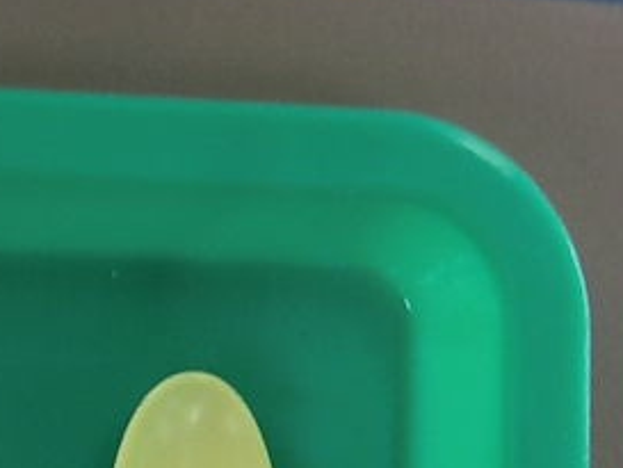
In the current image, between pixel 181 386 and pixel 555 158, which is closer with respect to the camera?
pixel 181 386

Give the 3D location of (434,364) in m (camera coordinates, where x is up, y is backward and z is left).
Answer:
(-0.026, -0.214, -0.024)

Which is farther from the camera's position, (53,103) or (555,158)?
(555,158)

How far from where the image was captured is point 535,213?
195 millimetres

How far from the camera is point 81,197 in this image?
19.2 cm

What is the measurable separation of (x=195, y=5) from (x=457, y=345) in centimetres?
9.0

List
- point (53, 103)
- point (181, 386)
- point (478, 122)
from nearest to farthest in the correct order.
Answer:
point (53, 103) → point (181, 386) → point (478, 122)

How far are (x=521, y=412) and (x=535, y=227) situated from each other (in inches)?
1.31

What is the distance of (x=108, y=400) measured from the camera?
20.7cm

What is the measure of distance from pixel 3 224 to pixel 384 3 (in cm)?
9.5

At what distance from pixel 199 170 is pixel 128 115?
0.61 inches

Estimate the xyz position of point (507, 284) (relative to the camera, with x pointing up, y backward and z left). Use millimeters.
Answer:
(-9, -195, -35)

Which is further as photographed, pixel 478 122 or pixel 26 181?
pixel 478 122

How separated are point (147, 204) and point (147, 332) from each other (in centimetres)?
2.9

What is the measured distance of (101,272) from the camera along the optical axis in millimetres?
209

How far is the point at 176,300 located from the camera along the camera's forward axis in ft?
0.694

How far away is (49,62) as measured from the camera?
21.9 cm

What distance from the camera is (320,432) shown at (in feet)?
0.701

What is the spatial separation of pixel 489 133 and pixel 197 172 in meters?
0.076

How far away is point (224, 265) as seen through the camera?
0.703 ft

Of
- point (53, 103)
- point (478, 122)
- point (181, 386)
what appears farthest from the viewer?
point (478, 122)

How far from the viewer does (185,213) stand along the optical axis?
0.652 feet

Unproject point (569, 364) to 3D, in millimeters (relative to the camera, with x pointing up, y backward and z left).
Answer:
(-23, -193, -46)
